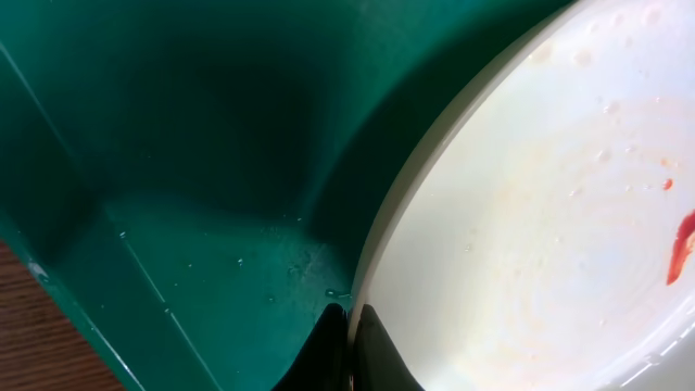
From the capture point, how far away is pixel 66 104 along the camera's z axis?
0.289ft

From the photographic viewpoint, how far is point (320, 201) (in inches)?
4.34

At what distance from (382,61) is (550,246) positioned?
0.276ft

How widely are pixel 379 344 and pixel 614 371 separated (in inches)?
5.88

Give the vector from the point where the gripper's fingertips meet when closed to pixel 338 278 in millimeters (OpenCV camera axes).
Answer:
(-3, -5, 28)

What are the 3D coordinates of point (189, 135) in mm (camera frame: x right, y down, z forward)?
(-43, -17, 96)

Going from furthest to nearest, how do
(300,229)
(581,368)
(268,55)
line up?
(581,368) > (300,229) > (268,55)

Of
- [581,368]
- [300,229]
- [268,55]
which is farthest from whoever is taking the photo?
[581,368]

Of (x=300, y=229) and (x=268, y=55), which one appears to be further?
(x=300, y=229)

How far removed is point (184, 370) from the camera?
125mm

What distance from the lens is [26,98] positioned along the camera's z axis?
0.09 metres

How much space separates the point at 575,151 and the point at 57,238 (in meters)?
0.15

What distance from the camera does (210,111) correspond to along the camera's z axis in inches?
3.70

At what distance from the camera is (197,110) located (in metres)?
0.09

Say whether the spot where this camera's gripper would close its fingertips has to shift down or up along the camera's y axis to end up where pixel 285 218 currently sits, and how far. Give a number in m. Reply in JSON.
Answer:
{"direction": "up", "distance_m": 0.027}

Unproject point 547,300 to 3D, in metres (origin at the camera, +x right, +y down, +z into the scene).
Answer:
(0.073, 0.038, 0.129)

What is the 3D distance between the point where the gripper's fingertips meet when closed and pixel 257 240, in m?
0.04

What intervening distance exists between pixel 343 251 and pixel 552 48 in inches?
3.37

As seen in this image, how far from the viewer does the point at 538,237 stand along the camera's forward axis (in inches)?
4.65

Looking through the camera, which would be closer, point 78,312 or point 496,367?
point 78,312

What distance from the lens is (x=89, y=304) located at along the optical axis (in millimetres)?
101

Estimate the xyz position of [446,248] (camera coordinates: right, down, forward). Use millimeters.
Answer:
(30, 16, 108)

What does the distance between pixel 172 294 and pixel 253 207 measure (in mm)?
42

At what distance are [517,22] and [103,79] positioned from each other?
112 mm

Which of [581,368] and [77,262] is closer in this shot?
[77,262]

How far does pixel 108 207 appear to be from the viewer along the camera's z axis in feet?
0.33

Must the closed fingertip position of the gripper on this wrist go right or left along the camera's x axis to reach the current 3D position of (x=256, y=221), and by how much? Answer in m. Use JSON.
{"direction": "left", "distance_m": 0.027}
